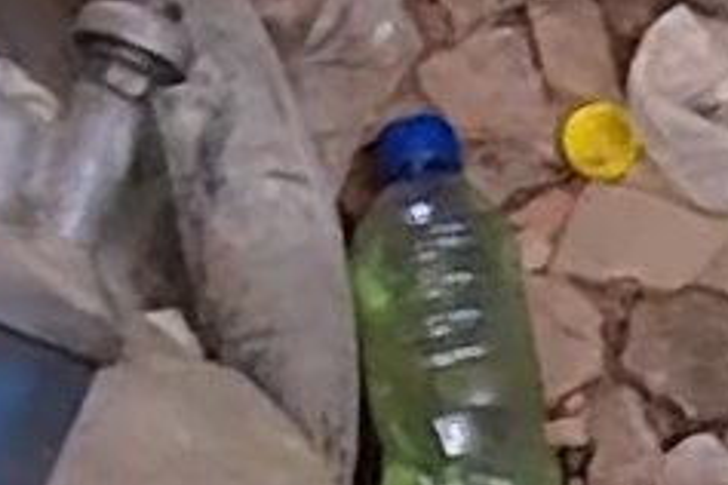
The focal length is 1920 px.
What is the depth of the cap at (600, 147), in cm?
78.8
